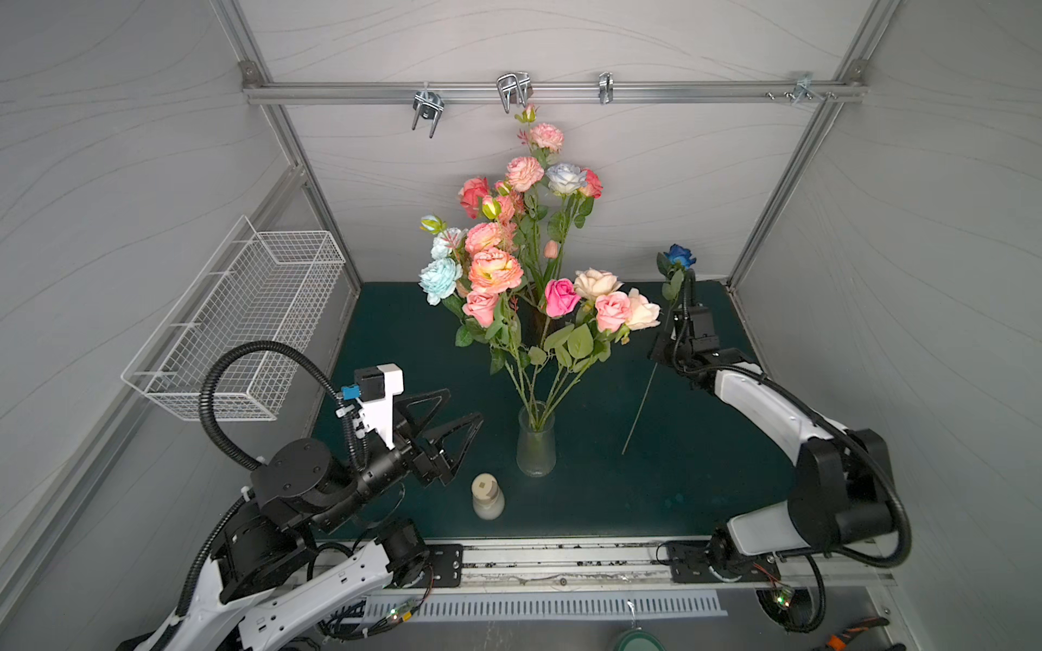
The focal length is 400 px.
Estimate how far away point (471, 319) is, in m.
0.620
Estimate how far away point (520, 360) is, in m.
0.663
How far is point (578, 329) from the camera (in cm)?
63.1
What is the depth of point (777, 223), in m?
1.088
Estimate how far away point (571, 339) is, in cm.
64.6
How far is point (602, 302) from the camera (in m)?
0.597
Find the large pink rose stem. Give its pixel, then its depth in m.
(474, 190), 0.832 m
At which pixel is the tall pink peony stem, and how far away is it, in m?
(525, 174), 0.760 m
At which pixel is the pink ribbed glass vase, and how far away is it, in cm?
(528, 317), 67.8 cm
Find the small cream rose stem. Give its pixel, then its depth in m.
(591, 282), 0.649 m
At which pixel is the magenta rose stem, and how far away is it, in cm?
(562, 297), 58.3 cm
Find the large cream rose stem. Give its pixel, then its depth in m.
(644, 315), 0.616 m
